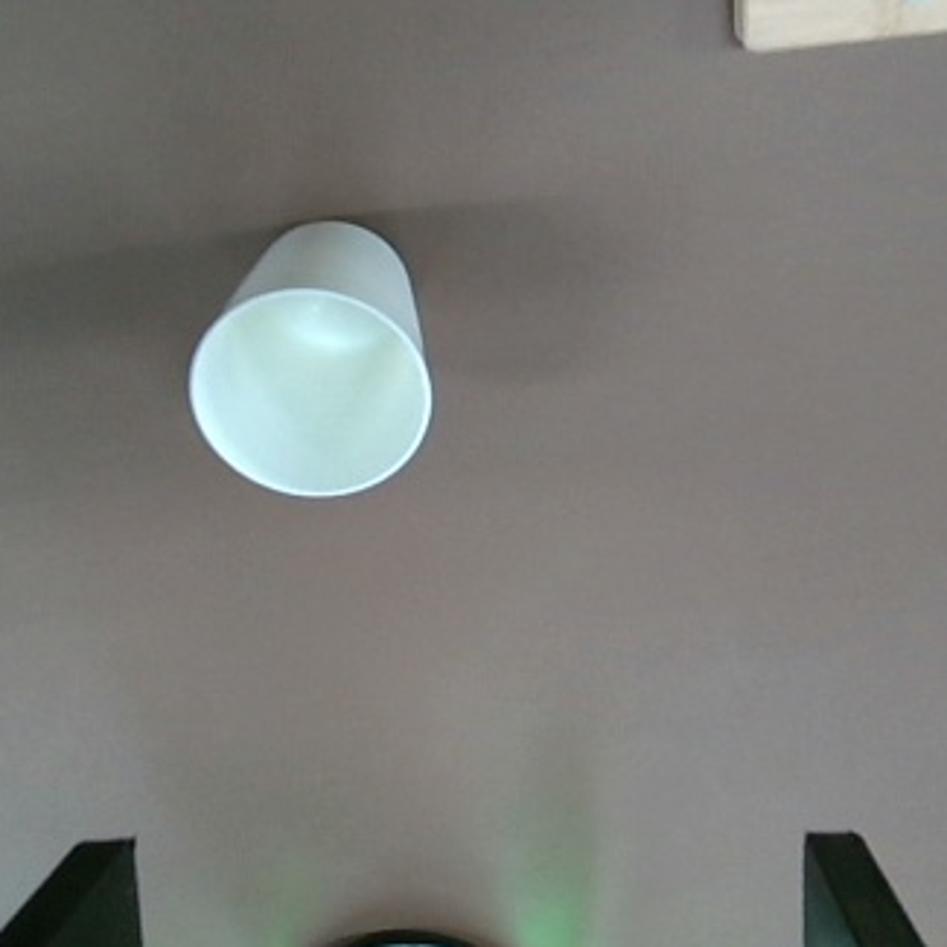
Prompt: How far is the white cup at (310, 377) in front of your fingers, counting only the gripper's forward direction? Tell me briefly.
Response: Around 9.9 inches forward.

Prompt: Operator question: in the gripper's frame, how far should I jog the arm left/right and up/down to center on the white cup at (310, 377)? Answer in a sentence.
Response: Shift 2.8 inches to the left and 2.1 inches up.

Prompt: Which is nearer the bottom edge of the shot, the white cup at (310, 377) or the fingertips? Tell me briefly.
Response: The fingertips are closer to the bottom edge than the white cup at (310, 377).

